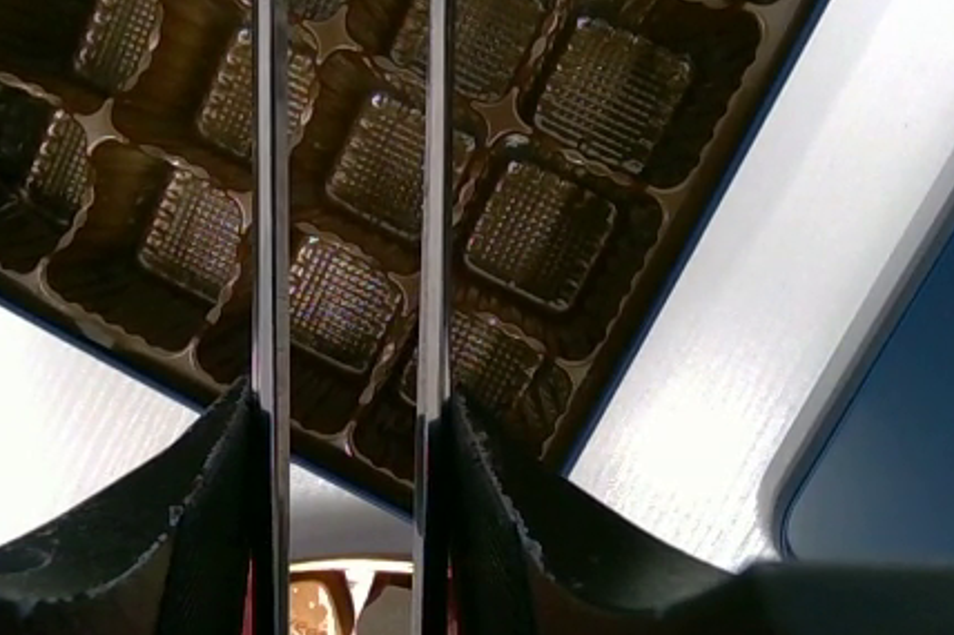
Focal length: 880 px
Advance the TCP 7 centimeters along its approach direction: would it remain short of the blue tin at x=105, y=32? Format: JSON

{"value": true}

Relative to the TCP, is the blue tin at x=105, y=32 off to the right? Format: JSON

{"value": false}

